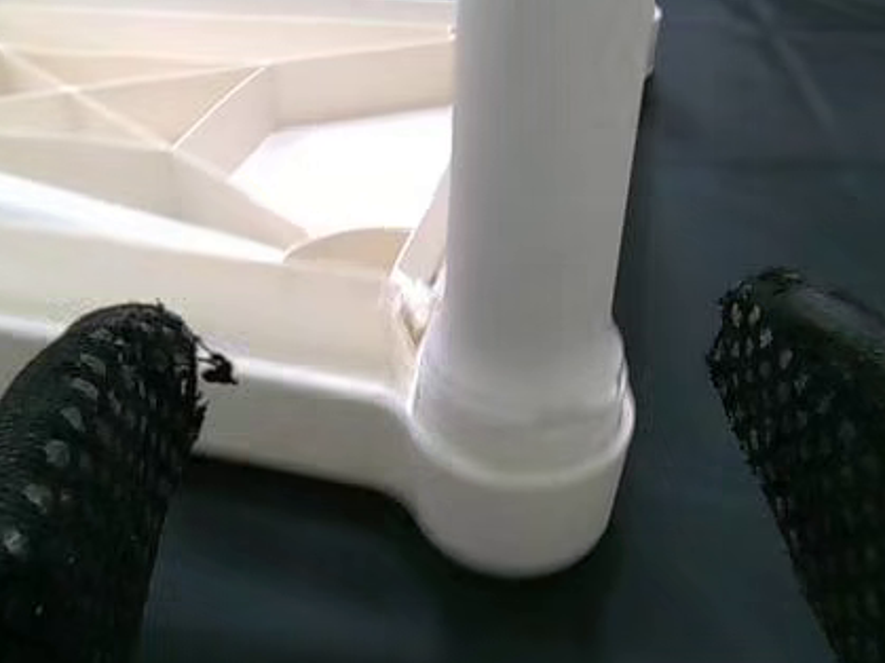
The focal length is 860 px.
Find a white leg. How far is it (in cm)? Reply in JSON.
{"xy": [522, 404], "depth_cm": 16.2}
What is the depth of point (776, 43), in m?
0.455
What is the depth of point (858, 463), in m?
0.073
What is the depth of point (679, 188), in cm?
32.0
